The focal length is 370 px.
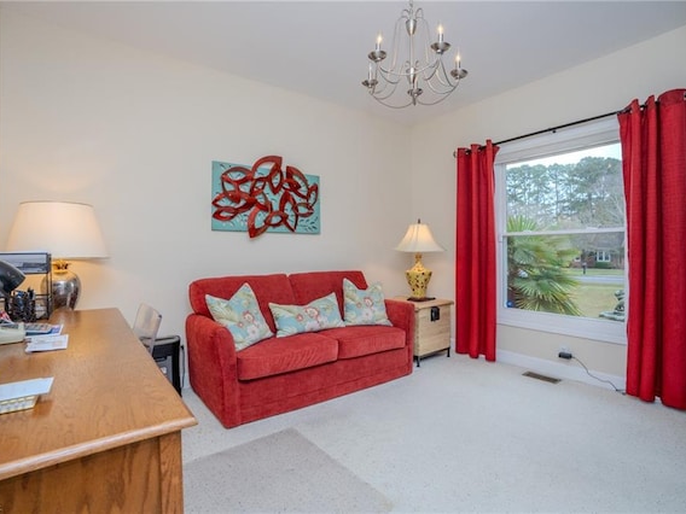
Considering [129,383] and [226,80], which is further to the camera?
[226,80]

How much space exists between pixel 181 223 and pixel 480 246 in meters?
2.68

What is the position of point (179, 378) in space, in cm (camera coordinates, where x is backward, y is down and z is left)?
(-272, 88, 118)

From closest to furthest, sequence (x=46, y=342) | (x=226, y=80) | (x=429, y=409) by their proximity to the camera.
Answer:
(x=46, y=342)
(x=429, y=409)
(x=226, y=80)

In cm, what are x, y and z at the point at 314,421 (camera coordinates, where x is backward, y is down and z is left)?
(-237, 104, 18)

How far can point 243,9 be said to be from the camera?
2.34m

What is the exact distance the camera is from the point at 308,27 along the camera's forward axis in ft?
8.28

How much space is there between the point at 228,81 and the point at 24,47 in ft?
4.34

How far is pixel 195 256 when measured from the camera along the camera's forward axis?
3.03 metres

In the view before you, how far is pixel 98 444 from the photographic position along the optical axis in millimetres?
691

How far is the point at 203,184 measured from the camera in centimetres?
305

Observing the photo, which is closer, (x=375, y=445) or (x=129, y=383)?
(x=129, y=383)

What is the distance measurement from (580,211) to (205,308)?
313cm

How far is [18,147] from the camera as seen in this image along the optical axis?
238 centimetres

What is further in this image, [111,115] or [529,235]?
[529,235]

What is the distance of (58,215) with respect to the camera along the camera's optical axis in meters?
2.10

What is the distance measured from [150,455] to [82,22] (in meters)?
2.88

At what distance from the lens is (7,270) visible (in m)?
0.97

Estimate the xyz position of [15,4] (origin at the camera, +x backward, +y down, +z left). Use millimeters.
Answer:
(-2287, -1534, 1987)

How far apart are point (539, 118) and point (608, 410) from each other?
242 cm

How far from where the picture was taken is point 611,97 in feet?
9.47

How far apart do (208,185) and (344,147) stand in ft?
4.92

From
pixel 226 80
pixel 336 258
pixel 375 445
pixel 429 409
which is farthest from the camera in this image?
pixel 336 258
